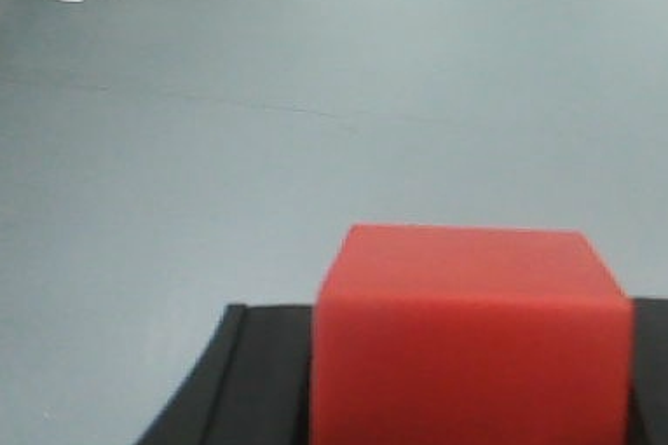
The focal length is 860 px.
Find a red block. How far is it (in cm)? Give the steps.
Position in the image: (470, 391)
Endpoints: (311, 399), (627, 399)
Span in the image = 627 - 311 = 316 px
Real span ≈ 3.6 cm
Distance = focal length · real span / span in the image = 860 · 3.6 / 316 = 9.8 cm
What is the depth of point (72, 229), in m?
1.361
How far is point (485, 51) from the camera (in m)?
1.521
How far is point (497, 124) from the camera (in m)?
1.398
